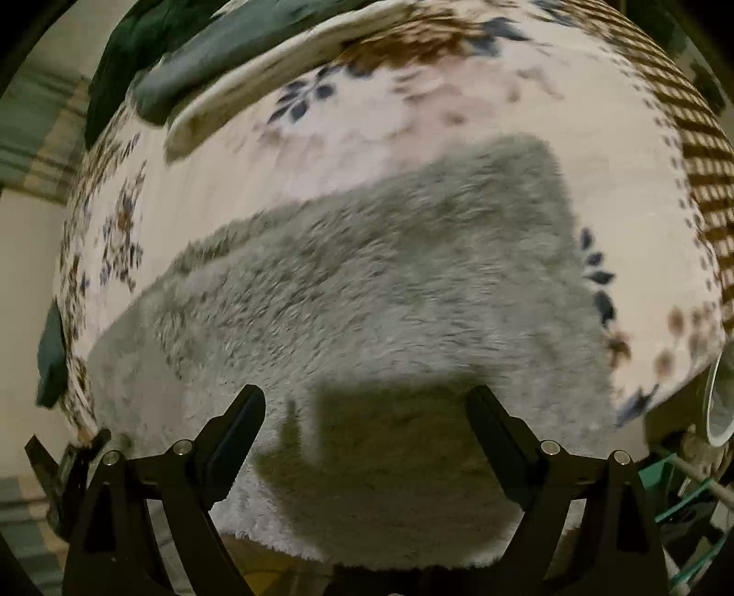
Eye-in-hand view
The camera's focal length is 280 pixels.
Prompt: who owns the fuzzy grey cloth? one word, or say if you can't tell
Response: Unknown

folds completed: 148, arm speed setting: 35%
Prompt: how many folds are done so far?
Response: 148 folds have been completed.

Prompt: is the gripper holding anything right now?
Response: No, its jaws are open with nothing held between them.

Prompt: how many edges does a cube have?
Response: A cube has 12 edges.

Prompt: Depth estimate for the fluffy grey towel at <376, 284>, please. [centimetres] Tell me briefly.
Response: Roughly 16 centimeters from the viewpoint.

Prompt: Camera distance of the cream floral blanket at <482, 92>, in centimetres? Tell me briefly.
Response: 17 centimeters or so.

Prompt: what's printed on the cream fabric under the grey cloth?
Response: It has a print of flowers and dark leaves.

